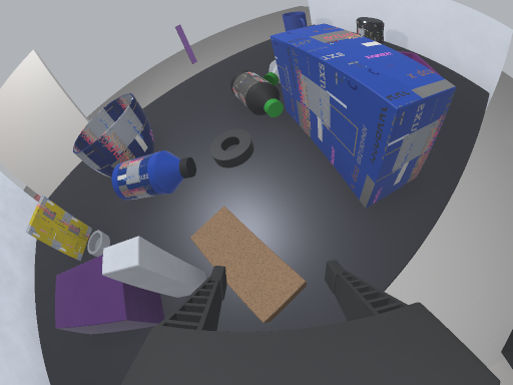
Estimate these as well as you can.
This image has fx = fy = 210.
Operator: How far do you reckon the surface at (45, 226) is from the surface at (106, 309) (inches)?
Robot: ~8.9 in.
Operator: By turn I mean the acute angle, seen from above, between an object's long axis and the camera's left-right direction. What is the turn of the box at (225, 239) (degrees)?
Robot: ~47°.
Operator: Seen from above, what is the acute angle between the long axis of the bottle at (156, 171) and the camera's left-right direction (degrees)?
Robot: ~1°.
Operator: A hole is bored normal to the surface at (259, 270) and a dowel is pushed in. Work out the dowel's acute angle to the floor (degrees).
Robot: ~90°.
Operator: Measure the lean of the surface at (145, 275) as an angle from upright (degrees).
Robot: ~0°.
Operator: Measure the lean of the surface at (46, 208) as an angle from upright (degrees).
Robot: ~1°.
